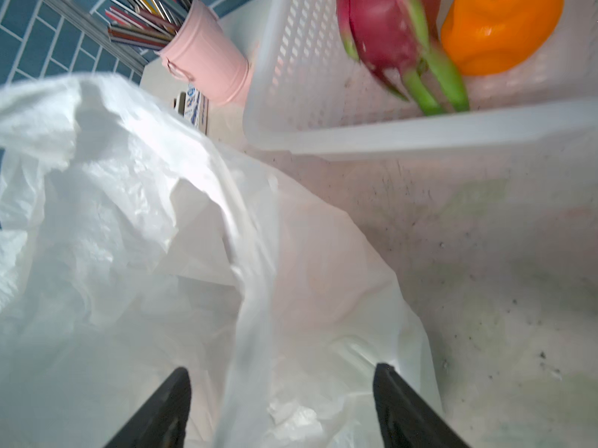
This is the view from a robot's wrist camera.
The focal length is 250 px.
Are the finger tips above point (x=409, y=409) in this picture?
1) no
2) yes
2
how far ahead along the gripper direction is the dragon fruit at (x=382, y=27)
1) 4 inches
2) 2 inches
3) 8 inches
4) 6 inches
3
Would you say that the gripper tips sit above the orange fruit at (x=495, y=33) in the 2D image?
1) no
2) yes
1
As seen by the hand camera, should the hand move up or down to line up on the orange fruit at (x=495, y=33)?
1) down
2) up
2
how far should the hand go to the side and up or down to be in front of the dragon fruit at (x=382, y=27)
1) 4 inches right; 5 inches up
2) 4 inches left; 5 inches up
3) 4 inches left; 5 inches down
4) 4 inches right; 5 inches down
1
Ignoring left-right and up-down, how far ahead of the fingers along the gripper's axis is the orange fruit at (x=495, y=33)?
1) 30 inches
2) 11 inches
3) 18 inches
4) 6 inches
4
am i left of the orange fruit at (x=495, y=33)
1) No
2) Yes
2
